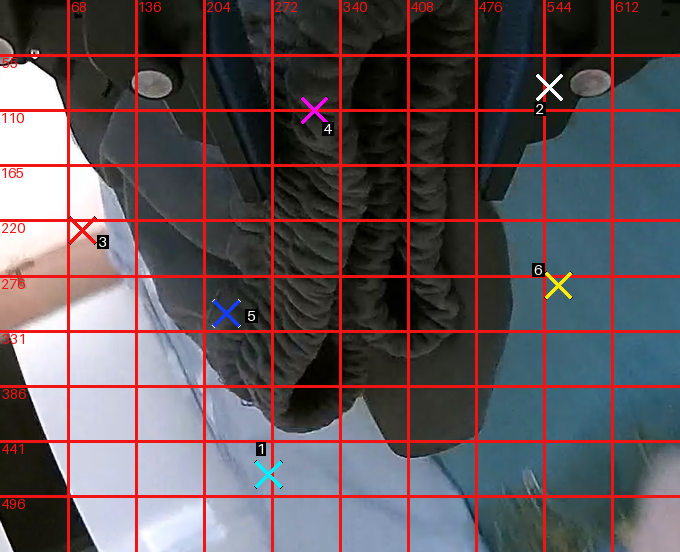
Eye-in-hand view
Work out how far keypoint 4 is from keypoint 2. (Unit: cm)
5.1 centimeters
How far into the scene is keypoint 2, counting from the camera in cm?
8.7 centimeters
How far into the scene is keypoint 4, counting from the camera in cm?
11.7 centimeters
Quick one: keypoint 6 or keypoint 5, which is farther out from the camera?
keypoint 6
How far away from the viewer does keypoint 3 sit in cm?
327.4 centimeters
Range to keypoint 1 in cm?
102.1 centimeters
